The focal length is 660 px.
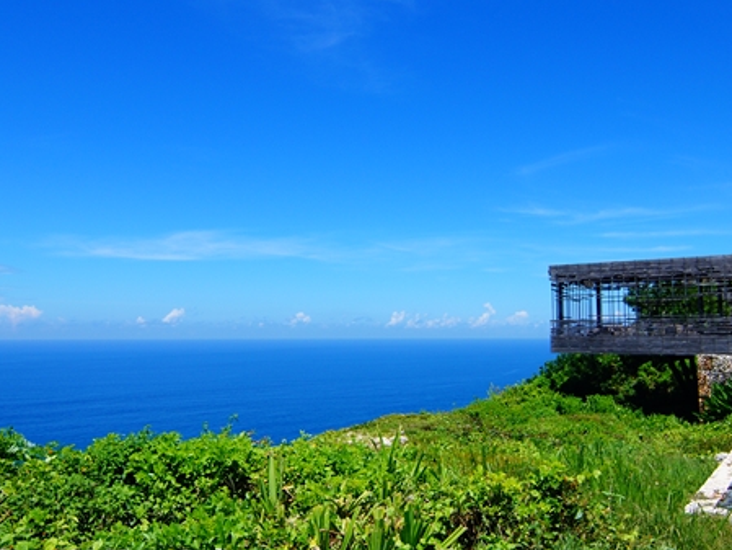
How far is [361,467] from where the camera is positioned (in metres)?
6.03

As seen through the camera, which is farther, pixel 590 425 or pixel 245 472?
pixel 590 425

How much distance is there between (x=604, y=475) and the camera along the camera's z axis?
22.0 ft

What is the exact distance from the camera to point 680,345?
782 inches

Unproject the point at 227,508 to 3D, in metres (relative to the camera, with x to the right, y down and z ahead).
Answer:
(-1.03, 1.74, 5.03)

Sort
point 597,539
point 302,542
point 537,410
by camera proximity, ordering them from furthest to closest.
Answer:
point 537,410
point 597,539
point 302,542

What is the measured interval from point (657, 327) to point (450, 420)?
321 inches

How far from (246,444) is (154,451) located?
0.86 m

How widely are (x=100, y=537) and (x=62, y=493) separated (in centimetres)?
190

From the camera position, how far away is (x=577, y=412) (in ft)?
64.3

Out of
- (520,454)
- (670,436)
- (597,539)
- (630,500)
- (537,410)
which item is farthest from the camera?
(537,410)

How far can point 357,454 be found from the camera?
21.5 feet

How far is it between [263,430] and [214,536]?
57152 mm

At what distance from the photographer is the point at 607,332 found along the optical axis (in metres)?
21.2

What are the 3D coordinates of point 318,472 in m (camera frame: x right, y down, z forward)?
(-0.42, 1.80, 6.09)

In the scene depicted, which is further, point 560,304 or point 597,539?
point 560,304

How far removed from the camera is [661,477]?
24.2 ft

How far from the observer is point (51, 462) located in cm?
663

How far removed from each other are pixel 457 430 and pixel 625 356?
31.4 ft

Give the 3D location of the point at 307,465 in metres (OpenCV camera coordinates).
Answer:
(-0.53, 1.73, 6.07)

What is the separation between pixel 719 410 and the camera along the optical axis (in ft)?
53.4

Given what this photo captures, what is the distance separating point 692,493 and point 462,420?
34.0ft

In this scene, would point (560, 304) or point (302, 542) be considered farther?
point (560, 304)
